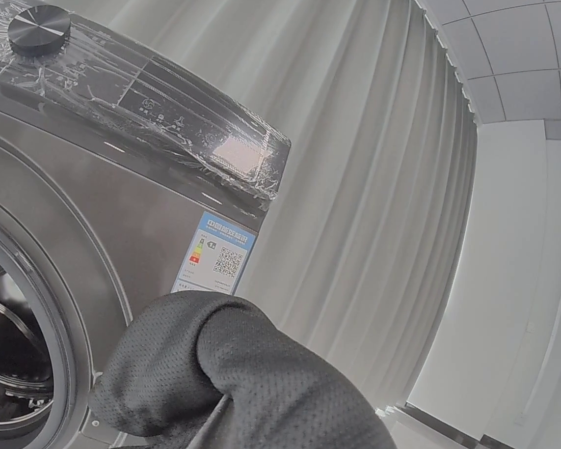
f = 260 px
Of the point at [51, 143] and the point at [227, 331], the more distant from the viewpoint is the point at [51, 143].
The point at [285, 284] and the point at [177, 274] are 66.4 cm apart.
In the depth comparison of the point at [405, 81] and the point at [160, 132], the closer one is the point at [160, 132].
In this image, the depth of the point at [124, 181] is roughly 20.2 cm.
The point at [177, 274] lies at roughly 23.3 cm from the camera.
